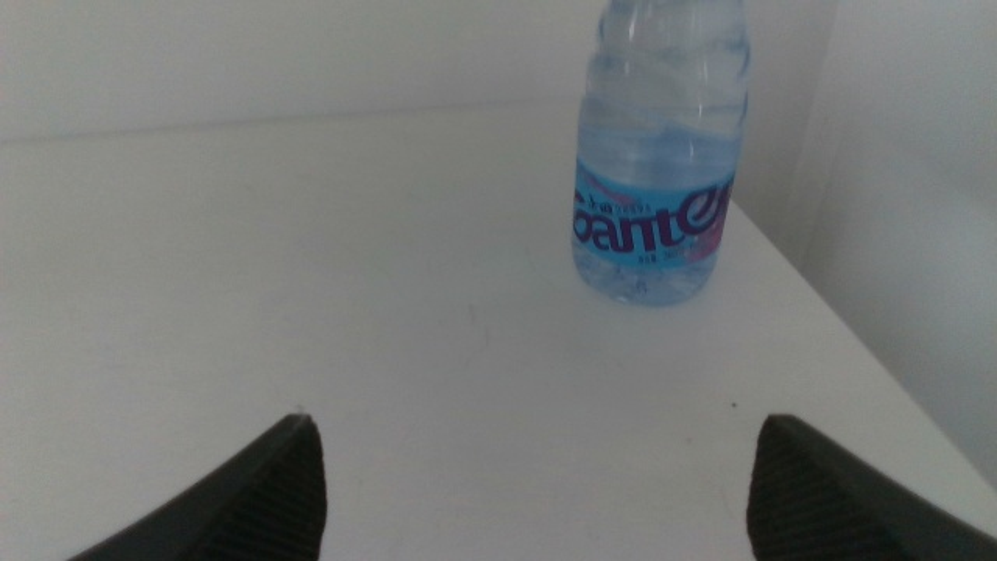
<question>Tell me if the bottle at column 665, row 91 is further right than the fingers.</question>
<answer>Yep.</answer>
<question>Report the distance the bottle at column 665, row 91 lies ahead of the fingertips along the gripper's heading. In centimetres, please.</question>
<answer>15.9 cm.</answer>
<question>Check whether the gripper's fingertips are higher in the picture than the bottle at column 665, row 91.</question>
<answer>Nope.</answer>
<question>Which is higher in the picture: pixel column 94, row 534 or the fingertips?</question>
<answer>The fingertips.</answer>
